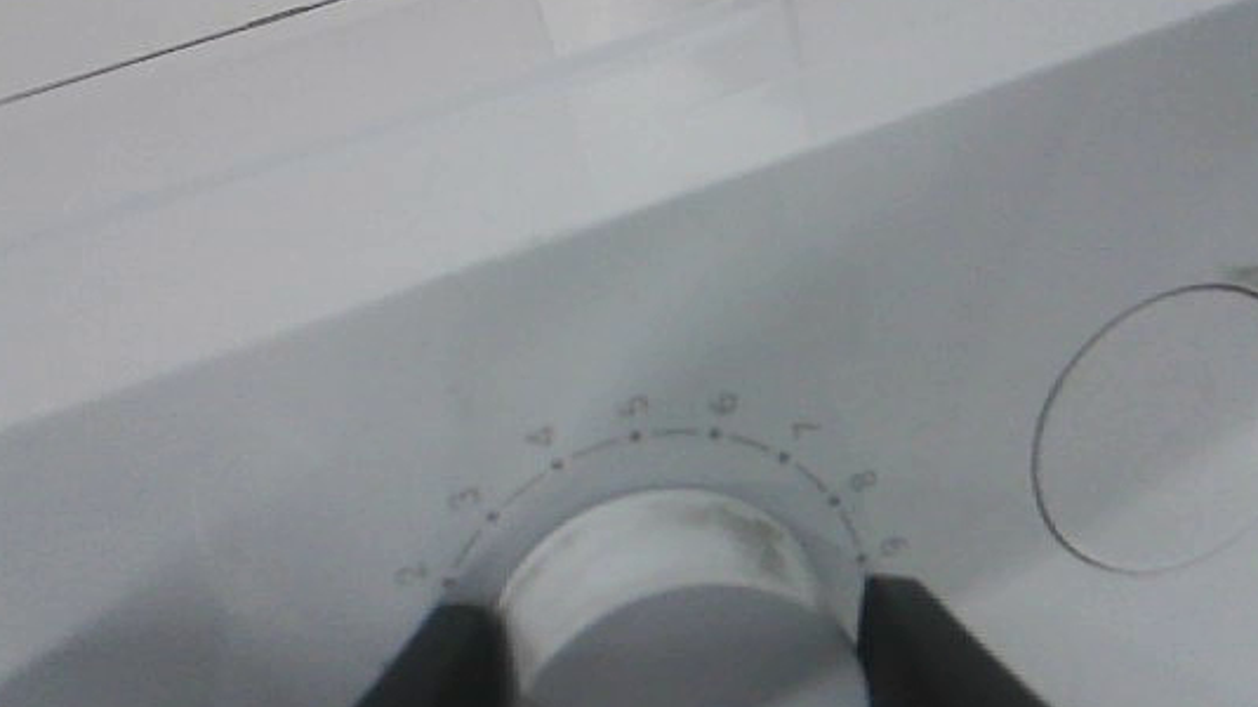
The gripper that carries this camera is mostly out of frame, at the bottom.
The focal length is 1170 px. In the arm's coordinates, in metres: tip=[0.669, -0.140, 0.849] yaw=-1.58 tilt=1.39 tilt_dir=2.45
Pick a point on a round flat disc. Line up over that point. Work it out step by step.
Round flat disc: at (1179, 430)
Going straight down, the gripper lands at: (650, 681)
Gap right in the image ≈ -0.009 m (measured in the arm's xy plane; from this camera angle, the point appears right of the landing spot)
Gap up in the image ≈ -0.003 m
Image right, in the arm's axes = (cos(yaw), sin(yaw)) = (cos(-1.58), sin(-1.58)) = (-0.009, -1.000)
Image up, in the arm's axes = (-sin(yaw), cos(yaw)) = (1.000, -0.009)
Move = gap right × image right + gap up × image up = -0.009 × (-0.009, -1.000) + (-0.003) × (1.000, -0.009) = (-0.003, 0.009) m
New position = tip + move = (0.669, -0.140) + (-0.003, 0.009) = (0.666, -0.131) m
Distance to move = √((-0.003)² + 0.009²) = 0.009 m
Lined up before the move (within 0.02 m)? 0.009 < 0.02, so yes
